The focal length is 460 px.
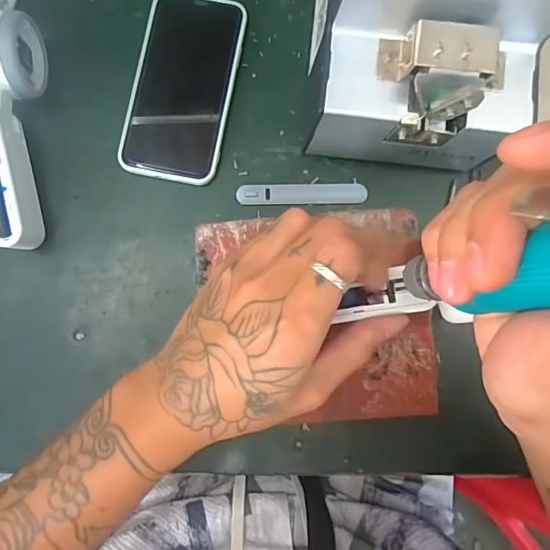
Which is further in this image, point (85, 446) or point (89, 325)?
point (89, 325)

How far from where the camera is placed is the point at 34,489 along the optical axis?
241mm

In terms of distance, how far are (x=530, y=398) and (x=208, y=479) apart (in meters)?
0.389

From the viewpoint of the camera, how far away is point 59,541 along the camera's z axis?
0.784 feet

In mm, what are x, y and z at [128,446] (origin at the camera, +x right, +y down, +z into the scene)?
(-77, 89, 238)

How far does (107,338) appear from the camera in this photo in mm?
321

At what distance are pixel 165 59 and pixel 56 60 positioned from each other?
3.38 inches

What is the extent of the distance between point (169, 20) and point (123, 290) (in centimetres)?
20.8

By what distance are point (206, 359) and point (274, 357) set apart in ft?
0.119

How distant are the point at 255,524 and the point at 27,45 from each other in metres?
0.453

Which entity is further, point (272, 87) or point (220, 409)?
point (272, 87)

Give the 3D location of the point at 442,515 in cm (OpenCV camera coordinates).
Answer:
(17.1, 24.8, 51.6)

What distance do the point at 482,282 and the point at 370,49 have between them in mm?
175

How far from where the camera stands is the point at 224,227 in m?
0.294

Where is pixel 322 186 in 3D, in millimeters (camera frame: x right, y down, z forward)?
(34, -67, 343)

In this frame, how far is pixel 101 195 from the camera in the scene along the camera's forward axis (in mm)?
324

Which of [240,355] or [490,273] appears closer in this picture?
[490,273]

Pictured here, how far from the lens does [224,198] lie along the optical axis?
0.336 m

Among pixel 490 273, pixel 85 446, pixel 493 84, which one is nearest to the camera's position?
pixel 490 273

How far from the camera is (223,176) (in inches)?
13.24

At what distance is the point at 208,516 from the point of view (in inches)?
17.45

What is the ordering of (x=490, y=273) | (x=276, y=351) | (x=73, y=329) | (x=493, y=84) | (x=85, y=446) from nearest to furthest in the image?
(x=490, y=273), (x=276, y=351), (x=85, y=446), (x=493, y=84), (x=73, y=329)

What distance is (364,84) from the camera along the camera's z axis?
269mm
